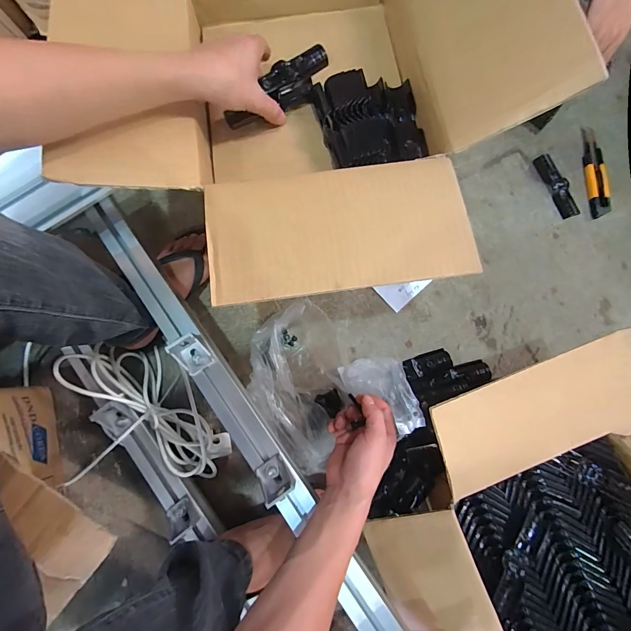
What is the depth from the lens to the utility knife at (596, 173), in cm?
65.1
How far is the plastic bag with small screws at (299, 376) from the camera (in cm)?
54.5
